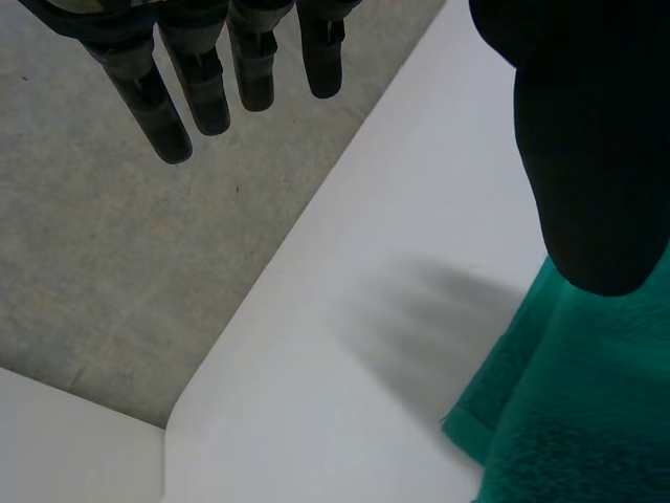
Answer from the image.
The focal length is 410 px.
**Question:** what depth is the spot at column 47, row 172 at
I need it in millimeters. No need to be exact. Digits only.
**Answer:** 505

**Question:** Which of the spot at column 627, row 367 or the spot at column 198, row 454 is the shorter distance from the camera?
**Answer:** spot at column 627, row 367

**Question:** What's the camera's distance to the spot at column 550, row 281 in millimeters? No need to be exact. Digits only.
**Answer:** 219

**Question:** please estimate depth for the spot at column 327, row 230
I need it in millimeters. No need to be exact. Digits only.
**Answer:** 510

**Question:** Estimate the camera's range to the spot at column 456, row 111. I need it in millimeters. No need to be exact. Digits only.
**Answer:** 404

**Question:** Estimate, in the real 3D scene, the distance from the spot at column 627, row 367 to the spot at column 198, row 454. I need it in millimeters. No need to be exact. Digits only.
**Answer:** 435

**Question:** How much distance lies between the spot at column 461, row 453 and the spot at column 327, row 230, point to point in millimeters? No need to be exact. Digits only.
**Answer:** 339

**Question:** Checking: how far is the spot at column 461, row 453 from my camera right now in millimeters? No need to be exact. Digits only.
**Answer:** 206

